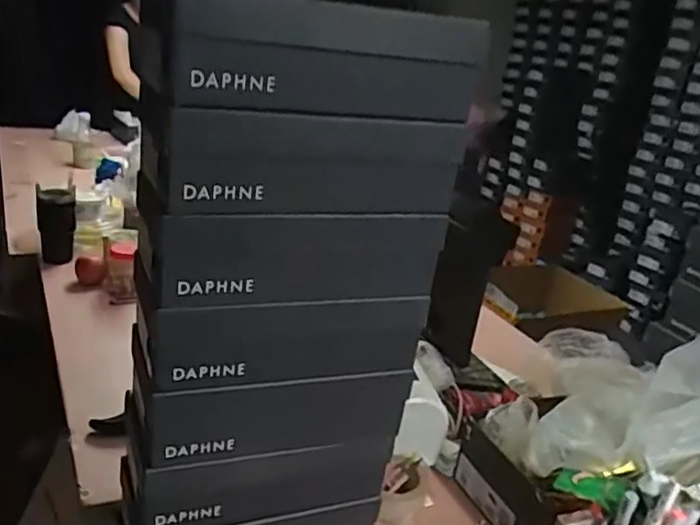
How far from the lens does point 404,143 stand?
64.9 centimetres

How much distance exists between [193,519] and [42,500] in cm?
54.0

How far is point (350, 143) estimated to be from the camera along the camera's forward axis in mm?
608

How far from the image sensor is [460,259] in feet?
5.22

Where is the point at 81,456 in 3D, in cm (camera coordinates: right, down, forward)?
(-39.4, 28.5, 93.3)

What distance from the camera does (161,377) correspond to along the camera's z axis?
628 mm

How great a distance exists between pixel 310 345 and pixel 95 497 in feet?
1.36

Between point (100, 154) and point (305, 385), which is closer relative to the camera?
point (305, 385)

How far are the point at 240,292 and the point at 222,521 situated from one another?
288 mm

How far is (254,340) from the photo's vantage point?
2.179 ft

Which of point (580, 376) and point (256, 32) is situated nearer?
point (256, 32)

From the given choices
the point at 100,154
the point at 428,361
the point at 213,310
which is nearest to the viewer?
the point at 213,310

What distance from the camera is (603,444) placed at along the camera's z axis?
2.892 ft

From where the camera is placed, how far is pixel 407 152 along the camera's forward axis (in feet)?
2.16

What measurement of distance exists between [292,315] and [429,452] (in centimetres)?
46.6

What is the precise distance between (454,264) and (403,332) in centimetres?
88.6

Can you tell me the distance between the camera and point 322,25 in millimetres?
555

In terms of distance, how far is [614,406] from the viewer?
0.94m

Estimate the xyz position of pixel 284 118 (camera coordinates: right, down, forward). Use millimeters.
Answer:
(-57, -125, 567)

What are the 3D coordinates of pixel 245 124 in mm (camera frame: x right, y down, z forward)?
(-88, -117, 546)

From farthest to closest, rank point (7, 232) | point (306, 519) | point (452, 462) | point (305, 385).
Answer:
point (7, 232) > point (452, 462) > point (306, 519) > point (305, 385)

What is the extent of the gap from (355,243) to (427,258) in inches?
3.42

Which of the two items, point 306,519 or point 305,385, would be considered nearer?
point 305,385
